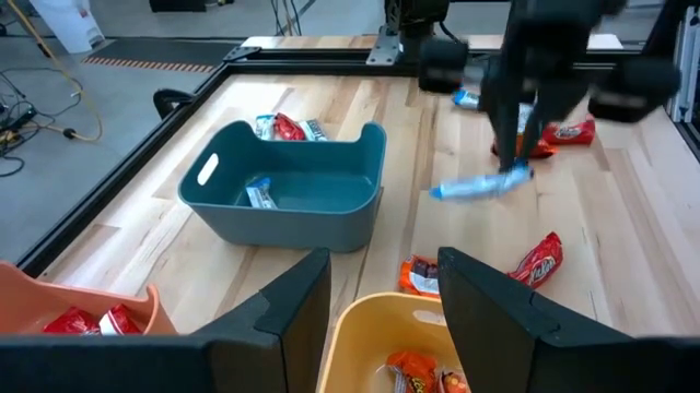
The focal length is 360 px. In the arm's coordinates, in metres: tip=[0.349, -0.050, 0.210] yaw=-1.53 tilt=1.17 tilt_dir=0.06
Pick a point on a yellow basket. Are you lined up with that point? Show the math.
Yellow basket: at (392, 322)
Going straight down, the gripper lands: below the image
Offset right in the image ≈ 0.009 m
Offset up in the image ≈ 0.063 m
Image right, in the arm's axes = (cos(yaw), sin(yaw)) = (cos(-1.53), sin(-1.53)) = (0.041, -0.999)
Image up, in the arm's axes = (-sin(yaw), cos(yaw)) = (0.999, 0.041)
Move = offset right · image right + offset up · image up = 0.009 · (0.041, -0.999) + 0.063 · (0.999, 0.041) = (0.063, -0.006) m
New position = tip + move = (0.349, -0.050) + (0.063, -0.006) = (0.412, -0.056) m
Distance to move = √(0.063² + (-0.006)²) = 0.063 m
Lined up (within 0.02 m)? 0.063 ≥ 0.02, so no
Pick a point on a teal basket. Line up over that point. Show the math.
Teal basket: at (324, 174)
Going straight down, the gripper lands: below the image
Offset right in the image ≈ -0.058 m
Offset up in the image ≈ 0.286 m
Image right, in the arm's axes = (cos(yaw), sin(yaw)) = (cos(-1.53), sin(-1.53)) = (0.041, -0.999)
Image up, in the arm's axes = (-sin(yaw), cos(yaw)) = (0.999, 0.041)
Move = offset right · image right + offset up · image up = -0.058 · (0.041, -0.999) + 0.286 · (0.999, 0.041) = (0.283, 0.070) m
New position = tip + move = (0.349, -0.050) + (0.283, 0.070) = (0.632, 0.020) m
Distance to move = √(0.283² + 0.070²) = 0.292 m
Lined up already (within 0.02 m)? 0.292 ≥ 0.02, so no
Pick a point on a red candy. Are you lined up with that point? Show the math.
Red candy: at (543, 260)
Going straight down, the gripper lands: below the image
Offset right in the image ≈ 0.151 m
Offset up in the image ≈ 0.129 m
Image right, in the arm's axes = (cos(yaw), sin(yaw)) = (cos(-1.53), sin(-1.53)) = (0.041, -0.999)
Image up, in the arm's axes = (-sin(yaw), cos(yaw)) = (0.999, 0.041)
Move = offset right · image right + offset up · image up = 0.151 · (0.041, -0.999) + 0.129 · (0.999, 0.041) = (0.135, -0.146) m
New position = tip + move = (0.349, -0.050) + (0.135, -0.146) = (0.484, -0.196) m
Distance to move = √(0.135² + (-0.146)²) = 0.199 m
Lined up (within 0.02 m)? 0.199 ≥ 0.02, so no
